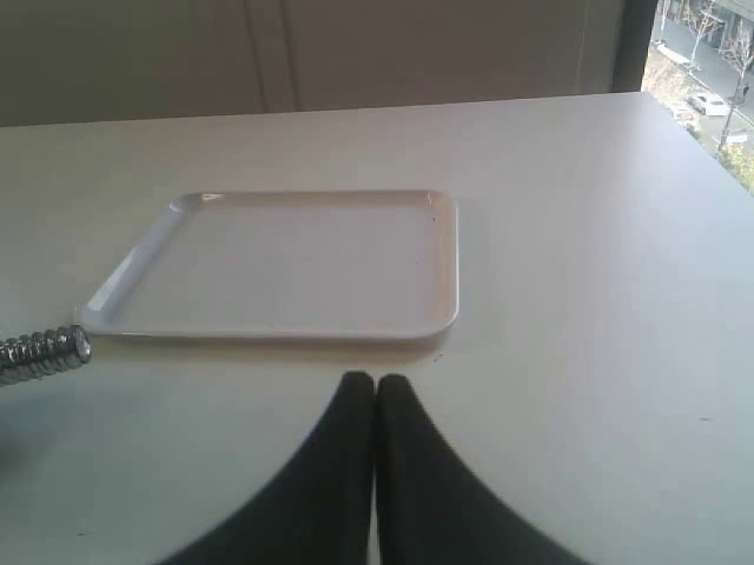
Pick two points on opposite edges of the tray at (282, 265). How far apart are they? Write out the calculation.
Real size: about 27.0 cm
Edges: (117, 266), (457, 266)
Size in pixels = 457 - 117 = 340 px
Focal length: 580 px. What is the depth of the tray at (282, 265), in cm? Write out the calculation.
Depth = focal length * real size / size in pixels = 580 * 27.0 / 340 = 46.1 cm
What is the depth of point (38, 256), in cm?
50.9
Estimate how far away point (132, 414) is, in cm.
35.0
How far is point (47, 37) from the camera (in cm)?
70.7
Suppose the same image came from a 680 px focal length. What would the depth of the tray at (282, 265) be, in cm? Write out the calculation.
Depth = focal length * real size / size in pixels = 680 * 27.0 / 340 = 54.0 cm
